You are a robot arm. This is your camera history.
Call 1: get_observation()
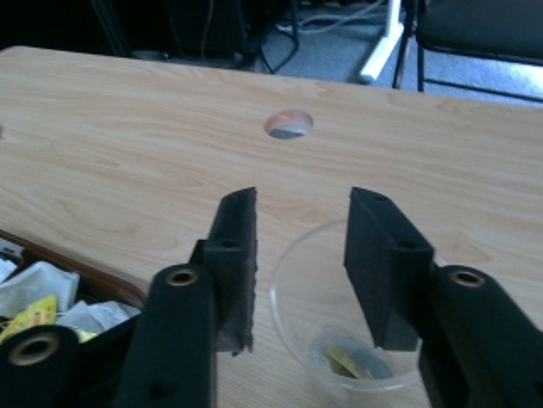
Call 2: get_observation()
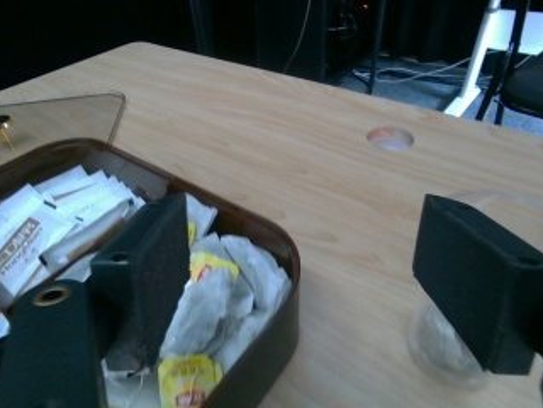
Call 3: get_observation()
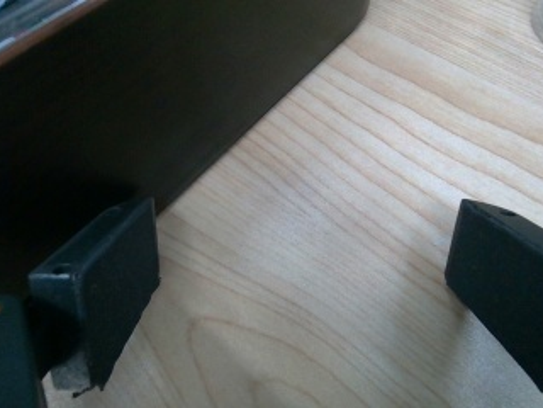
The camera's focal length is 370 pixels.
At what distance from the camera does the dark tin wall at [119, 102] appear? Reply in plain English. In camera coordinates, the dark tin wall at [119, 102] has a depth of 7.0 cm.
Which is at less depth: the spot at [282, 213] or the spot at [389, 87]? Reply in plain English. Weighing the spot at [282, 213] against the spot at [389, 87] for camera distance, the nearer is the spot at [282, 213].
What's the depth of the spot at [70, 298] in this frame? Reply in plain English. From the lens, the spot at [70, 298] is about 5.5 cm away.
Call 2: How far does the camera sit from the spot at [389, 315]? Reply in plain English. From the lens, the spot at [389, 315] is about 23.9 cm away.
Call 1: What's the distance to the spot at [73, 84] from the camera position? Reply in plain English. From where the picture was taken, the spot at [73, 84] is about 49.5 cm away.
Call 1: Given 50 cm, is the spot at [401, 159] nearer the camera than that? yes
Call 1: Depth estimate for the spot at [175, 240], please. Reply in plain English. The picture puts the spot at [175, 240] at a depth of 29.0 cm.
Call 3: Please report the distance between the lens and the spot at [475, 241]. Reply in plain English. The picture puts the spot at [475, 241] at a depth of 8.0 cm.
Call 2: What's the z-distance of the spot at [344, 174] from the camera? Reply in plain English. Along the camera's viewing axis, the spot at [344, 174] is 35.5 cm out.
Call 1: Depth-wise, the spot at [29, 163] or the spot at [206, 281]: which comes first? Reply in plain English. The spot at [29, 163] and the spot at [206, 281] differ in depth, and the closer of them is the spot at [206, 281].
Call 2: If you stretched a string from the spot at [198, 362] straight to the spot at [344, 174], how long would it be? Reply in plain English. Straight-line distance, the spot at [198, 362] to the spot at [344, 174]: 23.2 cm.
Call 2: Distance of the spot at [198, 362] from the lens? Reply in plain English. The picture puts the spot at [198, 362] at a depth of 17.6 cm.
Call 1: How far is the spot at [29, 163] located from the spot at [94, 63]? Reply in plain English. The vector from the spot at [29, 163] to the spot at [94, 63] has a length of 22.0 cm.
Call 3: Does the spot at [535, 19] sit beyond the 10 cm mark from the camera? yes
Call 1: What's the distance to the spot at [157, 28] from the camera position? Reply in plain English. The depth of the spot at [157, 28] is 151.5 cm.
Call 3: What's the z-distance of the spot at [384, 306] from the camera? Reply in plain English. The distance from the camera to the spot at [384, 306] comes out to 9.7 cm.
